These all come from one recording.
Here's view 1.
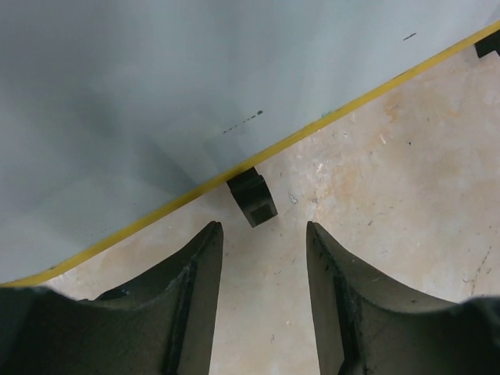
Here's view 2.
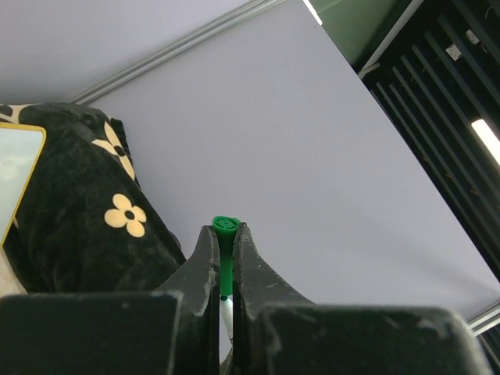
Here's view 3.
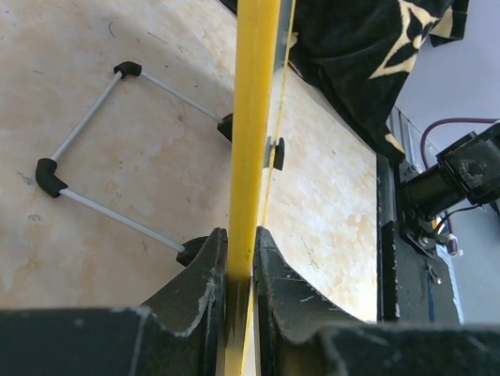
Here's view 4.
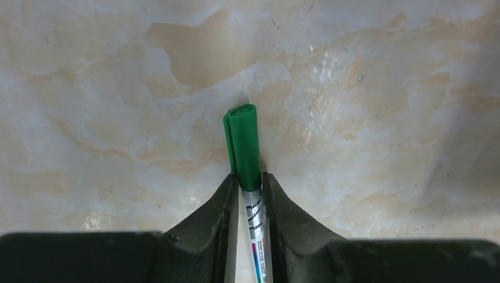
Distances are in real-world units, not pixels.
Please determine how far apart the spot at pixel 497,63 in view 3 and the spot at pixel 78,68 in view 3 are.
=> 757 millimetres
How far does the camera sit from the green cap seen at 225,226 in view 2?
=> 140 millimetres
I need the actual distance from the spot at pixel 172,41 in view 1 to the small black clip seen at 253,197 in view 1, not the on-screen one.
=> 71 millimetres
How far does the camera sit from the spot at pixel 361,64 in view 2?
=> 2733 millimetres
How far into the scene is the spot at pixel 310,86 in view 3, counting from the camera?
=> 609 millimetres
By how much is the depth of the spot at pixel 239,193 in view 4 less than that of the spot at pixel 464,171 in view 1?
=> 40 millimetres
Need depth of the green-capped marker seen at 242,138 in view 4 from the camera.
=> 129 millimetres
